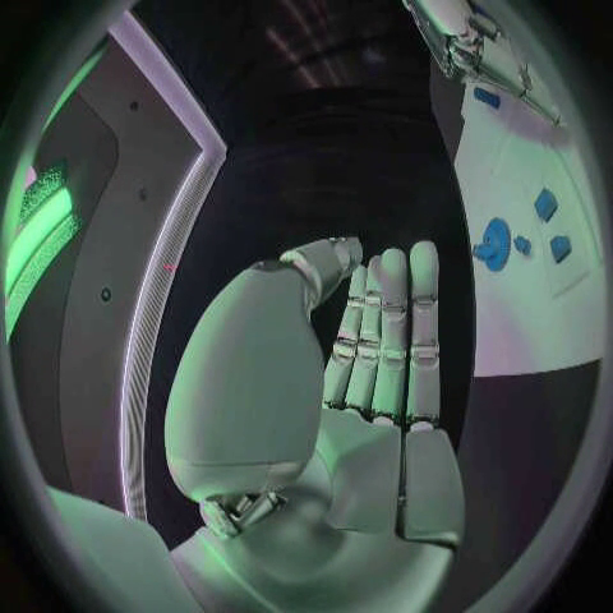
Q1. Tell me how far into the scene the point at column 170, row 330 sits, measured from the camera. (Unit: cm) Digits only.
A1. 108.9

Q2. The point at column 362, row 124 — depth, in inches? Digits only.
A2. 32.2

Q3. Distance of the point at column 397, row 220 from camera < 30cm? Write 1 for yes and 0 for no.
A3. 0

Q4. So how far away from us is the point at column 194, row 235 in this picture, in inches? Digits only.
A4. 47.3

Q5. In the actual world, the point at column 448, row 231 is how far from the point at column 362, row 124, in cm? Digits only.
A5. 75.2

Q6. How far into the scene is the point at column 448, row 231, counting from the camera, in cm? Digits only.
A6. 53.3

